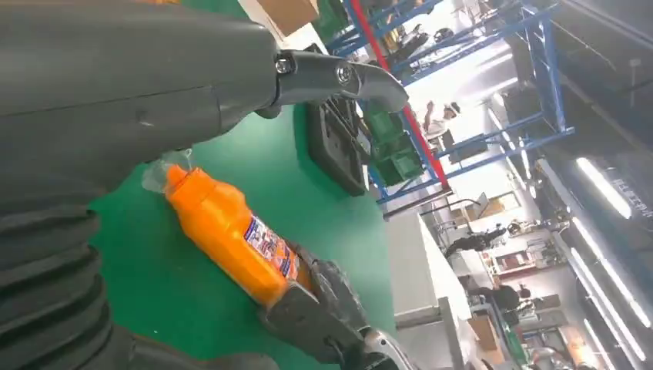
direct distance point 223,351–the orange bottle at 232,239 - 11.8cm
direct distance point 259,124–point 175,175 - 26.6cm
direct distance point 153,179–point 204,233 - 7.4cm
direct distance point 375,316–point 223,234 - 48.0cm
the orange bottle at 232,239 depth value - 33.7cm
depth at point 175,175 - 33.0cm
